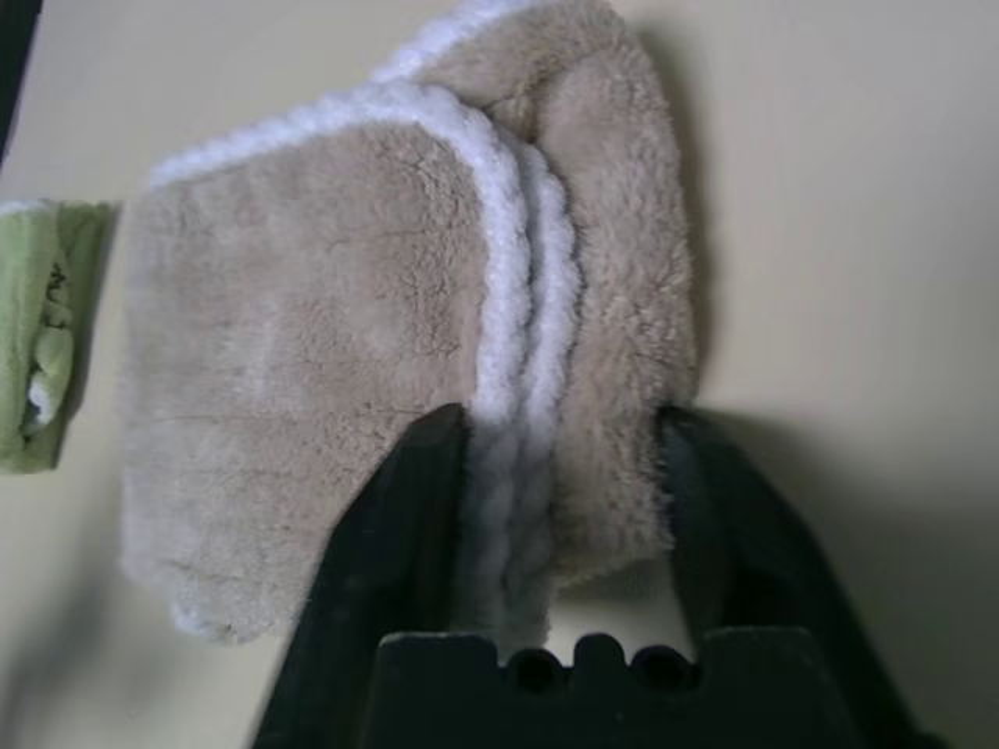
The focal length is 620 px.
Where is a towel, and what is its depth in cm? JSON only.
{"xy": [50, 241], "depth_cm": 28.5}
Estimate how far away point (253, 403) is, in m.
0.146
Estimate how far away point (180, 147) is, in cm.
26.5
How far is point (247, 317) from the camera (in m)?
0.150
